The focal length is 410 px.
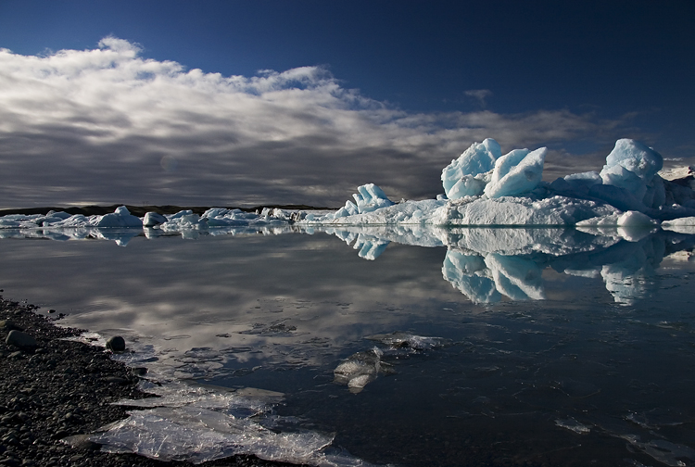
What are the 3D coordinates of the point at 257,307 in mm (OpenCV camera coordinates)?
(-1407, 1147, 6426)

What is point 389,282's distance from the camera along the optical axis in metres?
8.37

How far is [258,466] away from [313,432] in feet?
1.53

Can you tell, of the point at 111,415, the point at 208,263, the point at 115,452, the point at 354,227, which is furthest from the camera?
the point at 354,227

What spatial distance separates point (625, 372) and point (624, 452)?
4.44 ft

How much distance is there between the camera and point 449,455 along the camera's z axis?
7.86ft

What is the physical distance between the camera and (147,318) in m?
5.88

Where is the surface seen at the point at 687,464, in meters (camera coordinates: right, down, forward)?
(1.85, 1.26, 2.25)

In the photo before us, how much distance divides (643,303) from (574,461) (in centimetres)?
466

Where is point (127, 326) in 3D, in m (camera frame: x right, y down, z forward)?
(-2.93, 1.24, 5.49)

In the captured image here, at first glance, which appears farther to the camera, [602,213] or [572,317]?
[602,213]

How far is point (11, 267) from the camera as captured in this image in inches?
518

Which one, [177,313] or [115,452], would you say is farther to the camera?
[177,313]

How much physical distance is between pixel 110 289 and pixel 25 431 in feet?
20.3

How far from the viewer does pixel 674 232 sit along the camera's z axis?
2509 centimetres

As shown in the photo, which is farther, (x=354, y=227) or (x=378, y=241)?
(x=354, y=227)

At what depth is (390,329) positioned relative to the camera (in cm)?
498

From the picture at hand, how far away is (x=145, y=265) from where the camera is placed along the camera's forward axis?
12406mm

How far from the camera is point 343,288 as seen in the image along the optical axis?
25.6 ft

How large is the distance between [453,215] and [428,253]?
20.7 meters

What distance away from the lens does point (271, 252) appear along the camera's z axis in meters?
16.4

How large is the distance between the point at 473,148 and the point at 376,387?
3637 centimetres

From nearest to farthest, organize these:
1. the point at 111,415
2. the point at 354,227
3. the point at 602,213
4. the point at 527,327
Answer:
1. the point at 111,415
2. the point at 527,327
3. the point at 602,213
4. the point at 354,227
